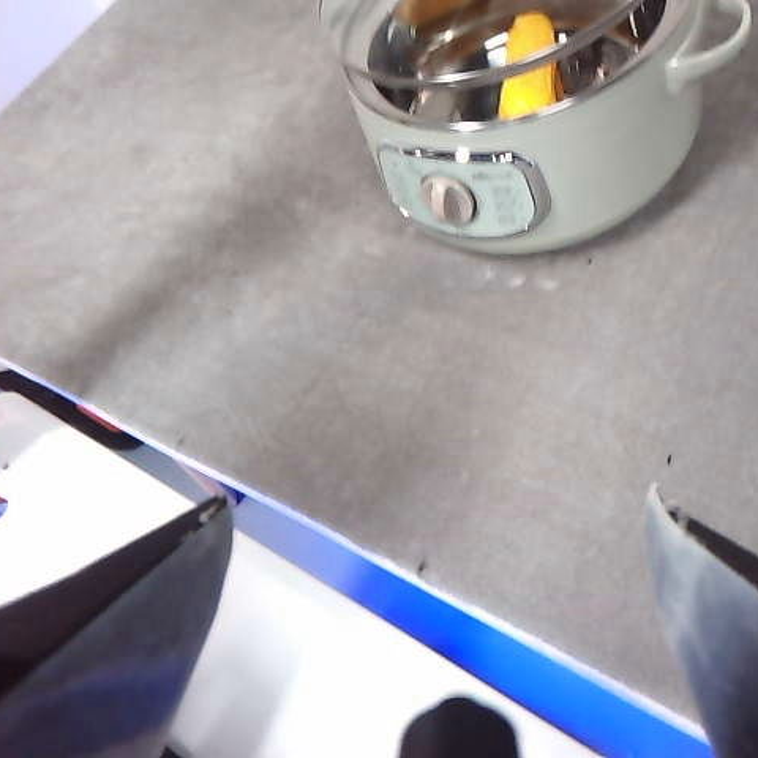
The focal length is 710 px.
Input: Find the offset of the pot at pixel (566, 174) from the fingertip point, expressed in the gripper frame.
[a] left by 7.2 centimeters, then up by 2.9 centimeters, then forward by 35.5 centimeters [b] right by 7.2 centimeters, then up by 2.9 centimeters, then forward by 35.5 centimeters [c] right by 7.2 centimeters, then down by 2.9 centimeters, then forward by 35.5 centimeters [d] left by 7.2 centimeters, then down by 2.9 centimeters, then forward by 35.5 centimeters
Output: b
